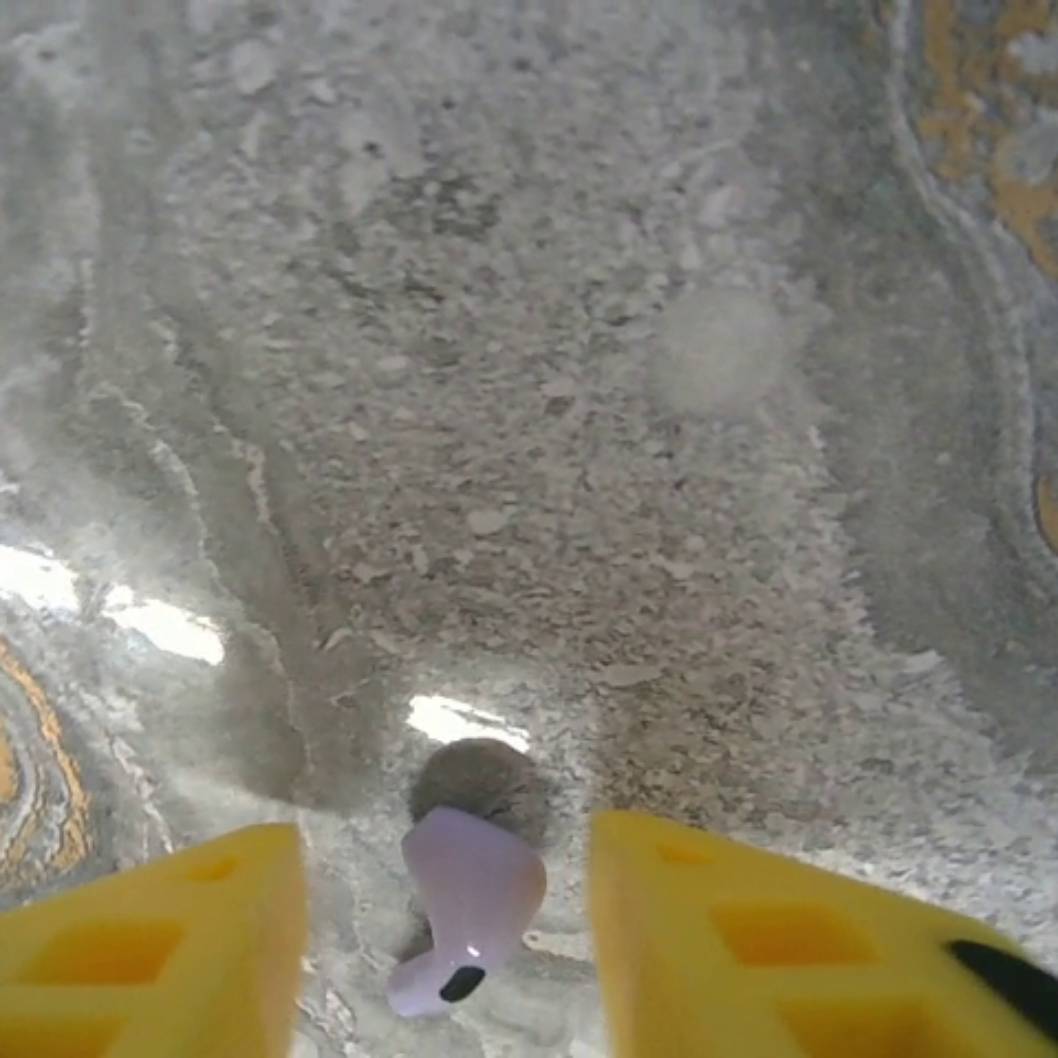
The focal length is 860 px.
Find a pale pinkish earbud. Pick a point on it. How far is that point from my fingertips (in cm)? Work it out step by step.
Where the fingertips would meet: pixel (444, 855), depth ≈ 9.3 cm
Pale pinkish earbud: pixel (479, 876), depth ≈ 9.5 cm
Forward = object depth − fingertip depth = 9.5 − 9.3 = 0.2 cm
Right of the fingertips ≈ 0.4 cm
Down from the fingertips ≈ 0.3 cm
Distance = √(forward² + right² + down²) = √(0.2² + 0.4² + 0.3²) = 0.5 cm
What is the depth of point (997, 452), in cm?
7.9
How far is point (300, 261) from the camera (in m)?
0.08
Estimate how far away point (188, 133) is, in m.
0.07
